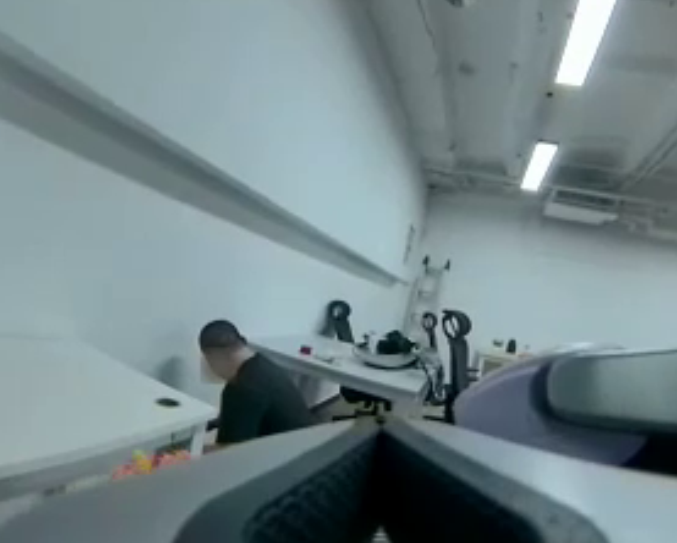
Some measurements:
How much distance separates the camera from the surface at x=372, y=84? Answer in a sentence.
Along the camera's viewing axis, the surface at x=372, y=84 is 2.543 m out.

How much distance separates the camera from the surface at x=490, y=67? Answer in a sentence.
Along the camera's viewing axis, the surface at x=490, y=67 is 2.647 m out.

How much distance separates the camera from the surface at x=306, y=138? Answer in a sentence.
Along the camera's viewing axis, the surface at x=306, y=138 is 1.877 m out.

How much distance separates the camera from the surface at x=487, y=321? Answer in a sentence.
Along the camera's viewing axis, the surface at x=487, y=321 is 4.602 m out.

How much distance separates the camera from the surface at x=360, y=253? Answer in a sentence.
Along the camera's viewing axis, the surface at x=360, y=253 is 2.986 m out.

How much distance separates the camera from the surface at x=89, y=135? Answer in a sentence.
Along the camera's viewing axis, the surface at x=89, y=135 is 0.982 m out.

